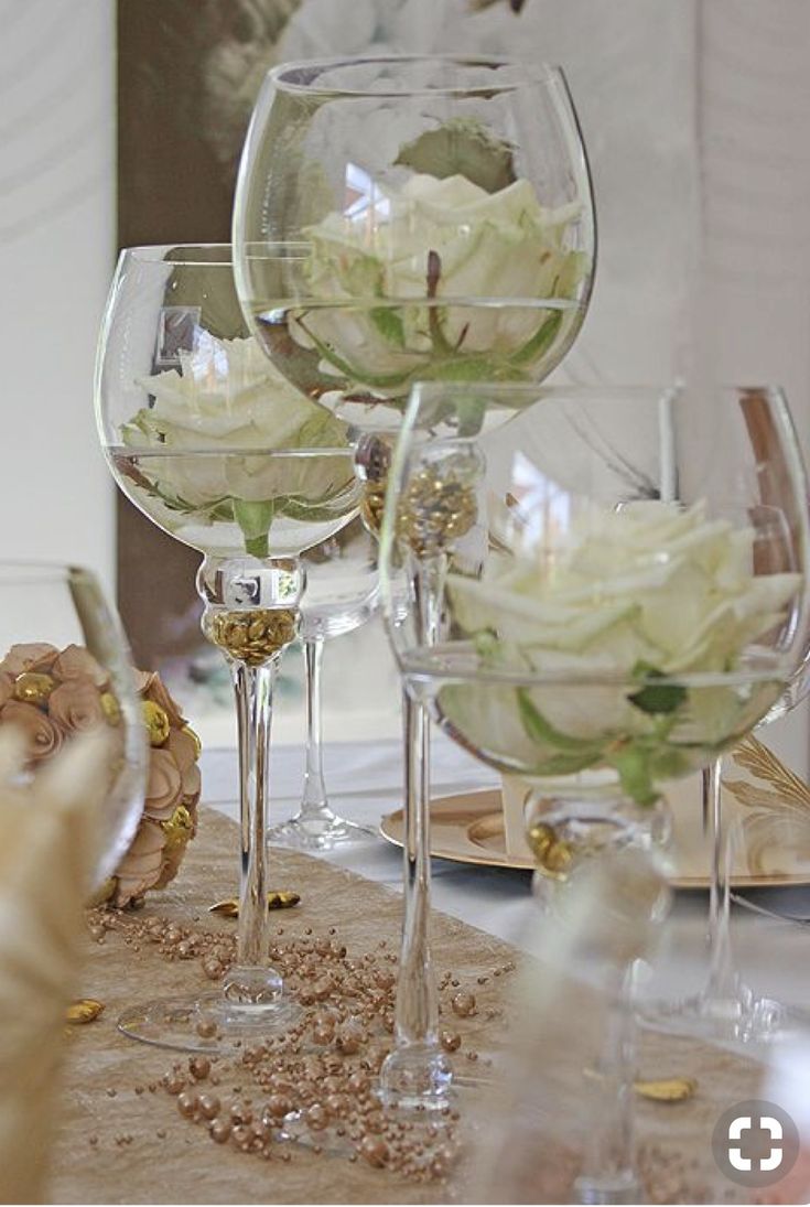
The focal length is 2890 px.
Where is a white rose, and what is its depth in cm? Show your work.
Pixel: (616, 635)
Endpoints: (442, 710), (797, 574)
Span in pixels = √((797 − 442)² + (710 − 574)²) = 380 px
True span ≈ 11.5 cm
Depth = focal length × true span ÷ span in pixels = 2890 × 11.5 ÷ 380 = 87.5 cm
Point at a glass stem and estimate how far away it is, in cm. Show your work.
Pixel: (414, 955)
Endpoints: (414, 1105), (429, 559)
Span in pixels = √((429 − 414)² + (1105 − 559)²) = 546 px
True span ≈ 19.8 cm
Depth = focal length × true span ÷ span in pixels = 2890 × 19.8 ÷ 546 = 104.8 cm
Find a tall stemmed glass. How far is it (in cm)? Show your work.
Pixel: (408, 280)
Endpoints: (408, 1098), (416, 63)
Span in pixels = √((416 − 408)² + (1098 − 63)²) = 1035 px
True span ≈ 37.5 cm
Depth = focal length × true span ÷ span in pixels = 2890 × 37.5 ÷ 1035 = 104.7 cm
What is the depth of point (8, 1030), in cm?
86.5
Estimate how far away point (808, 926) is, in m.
1.291
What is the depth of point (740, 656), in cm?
88.5
